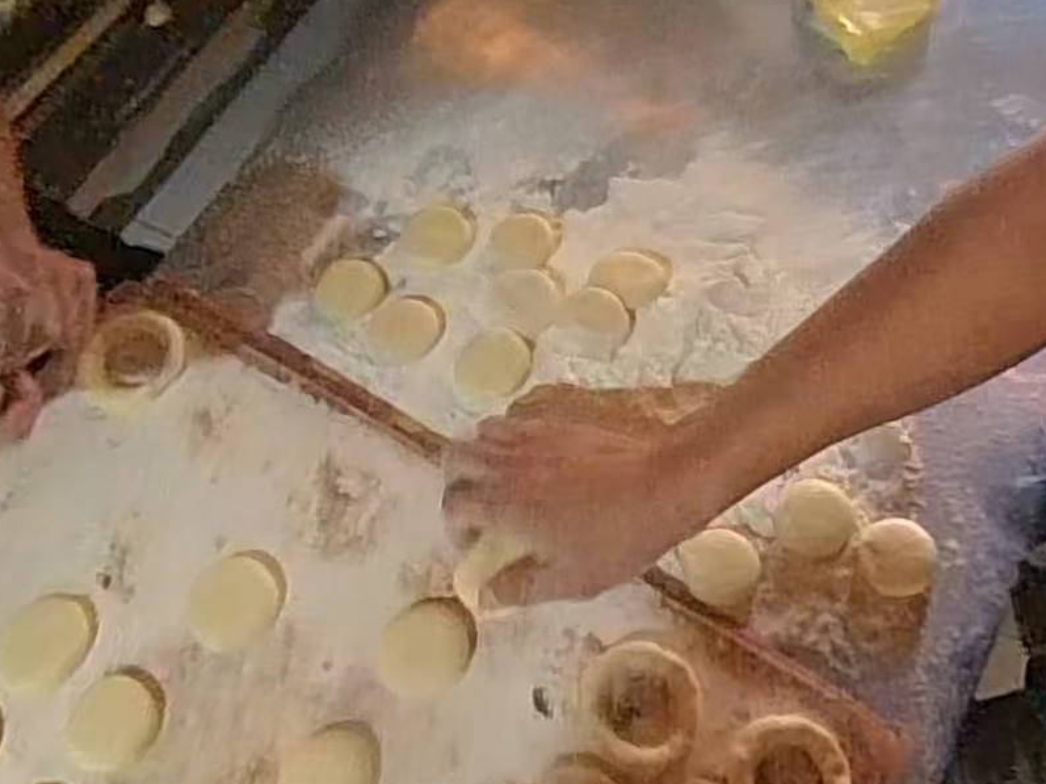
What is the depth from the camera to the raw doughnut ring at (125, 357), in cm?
64.2
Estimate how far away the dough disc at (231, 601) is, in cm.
57.4
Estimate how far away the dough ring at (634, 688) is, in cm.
53.2
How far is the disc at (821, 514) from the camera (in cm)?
59.4
